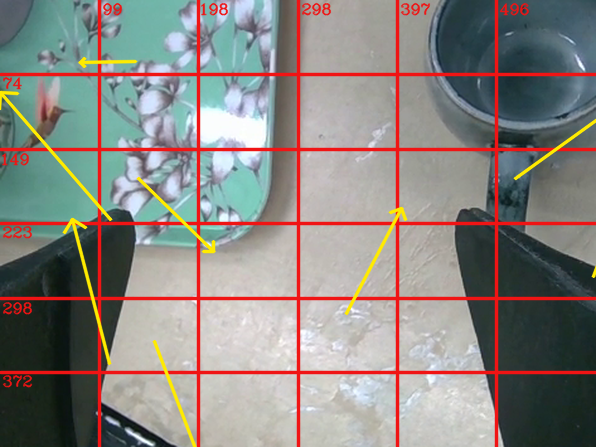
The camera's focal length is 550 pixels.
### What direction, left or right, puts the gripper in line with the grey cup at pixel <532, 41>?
Right.

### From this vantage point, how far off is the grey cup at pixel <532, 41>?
Roughly 291 mm.

